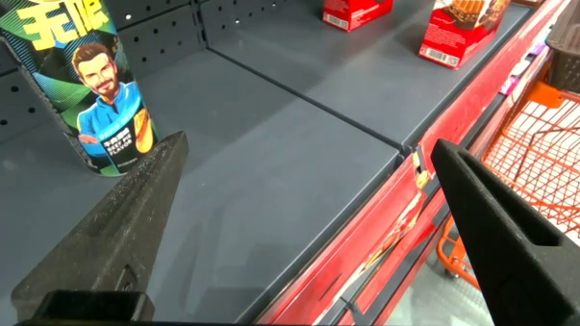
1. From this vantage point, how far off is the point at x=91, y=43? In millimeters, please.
212 mm
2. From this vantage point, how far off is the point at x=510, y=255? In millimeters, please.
84 mm
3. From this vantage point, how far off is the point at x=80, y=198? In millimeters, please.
267 mm
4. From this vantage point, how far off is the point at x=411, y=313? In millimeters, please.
1023 mm
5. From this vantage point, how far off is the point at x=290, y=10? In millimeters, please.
493 mm
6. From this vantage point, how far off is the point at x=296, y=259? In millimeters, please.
226 mm
